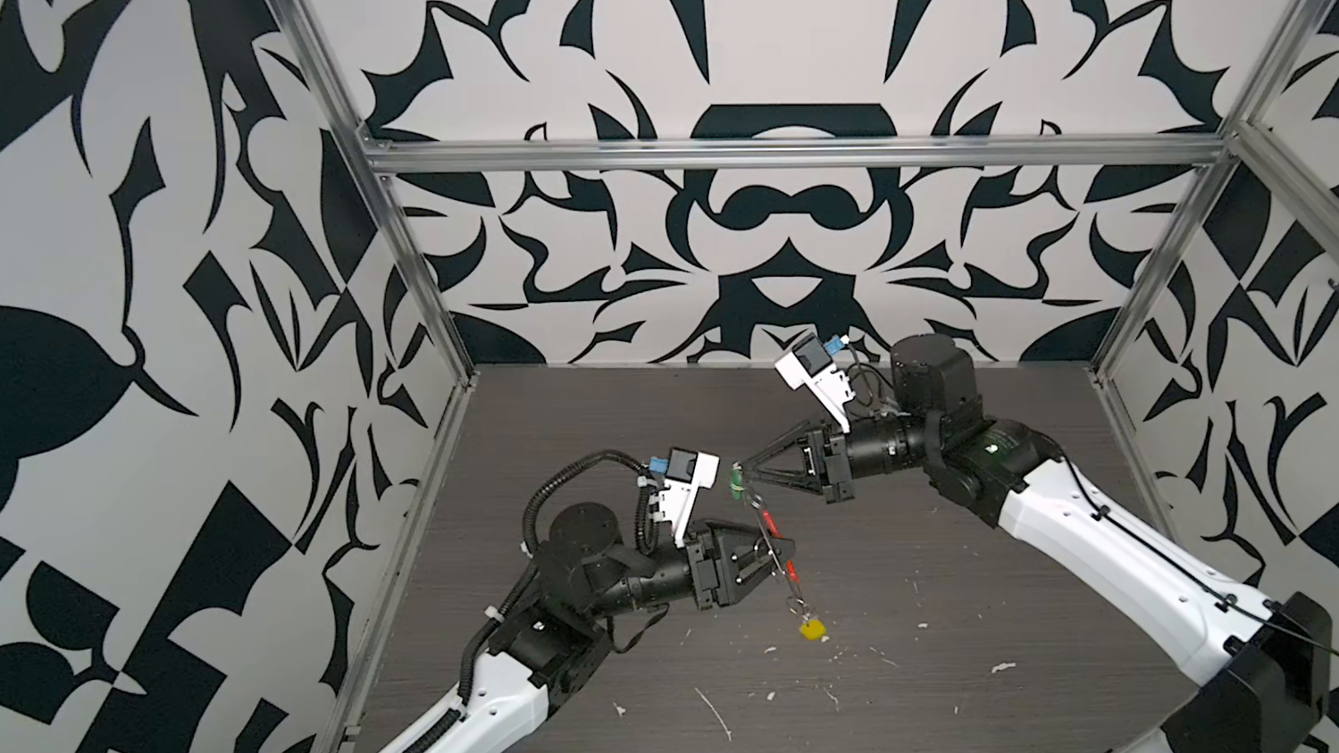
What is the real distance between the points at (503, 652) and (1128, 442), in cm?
108.1
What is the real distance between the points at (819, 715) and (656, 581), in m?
0.366
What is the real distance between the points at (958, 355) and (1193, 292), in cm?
71.3
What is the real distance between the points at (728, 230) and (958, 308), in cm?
42.8
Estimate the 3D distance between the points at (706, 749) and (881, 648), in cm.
26.1
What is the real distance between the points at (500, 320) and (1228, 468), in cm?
117.0
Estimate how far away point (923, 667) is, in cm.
88.7
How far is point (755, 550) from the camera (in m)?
0.614
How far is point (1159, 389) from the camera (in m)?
1.108
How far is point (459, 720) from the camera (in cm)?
49.4
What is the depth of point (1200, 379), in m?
1.019
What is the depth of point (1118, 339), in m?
1.201
